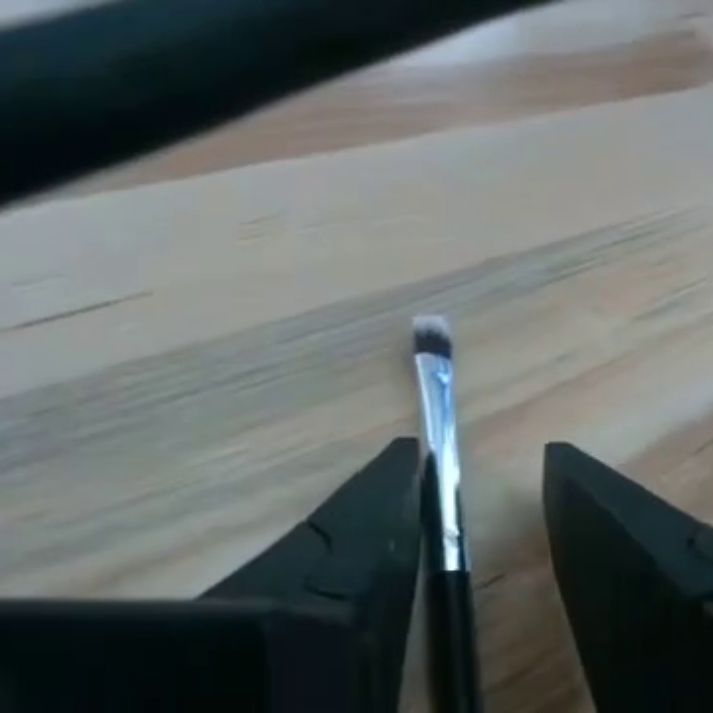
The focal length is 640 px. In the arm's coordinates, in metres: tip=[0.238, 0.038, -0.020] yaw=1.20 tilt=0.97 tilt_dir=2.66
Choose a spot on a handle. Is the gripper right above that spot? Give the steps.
Handle: pixel (452, 644)
Where the gripper would land: (485, 474)
Offset right in the picture ~ -0.007 m
Offset up in the picture ~ -0.029 m
Picture right, in the arm's axes = (cos(yaw), sin(yaw)) = (cos(1.20), sin(1.20)) = (0.362, 0.932)
Picture up, in the arm's axes = (-sin(yaw), cos(yaw)) = (-0.932, 0.362)
Move = offset right * picture right + offset up * picture up = -0.007 * (0.362, 0.932) + (-0.029) * (-0.932, 0.362) = (0.024, -0.017) m
Goal = tip + move = (0.238, 0.038) + (0.024, -0.017) = (0.262, 0.021) m
Length of the move = sqrt(0.024**2 + (-0.017)**2) = 0.029 m
Lined up (within 0.02 m)? 0.029 >= 0.02, so no
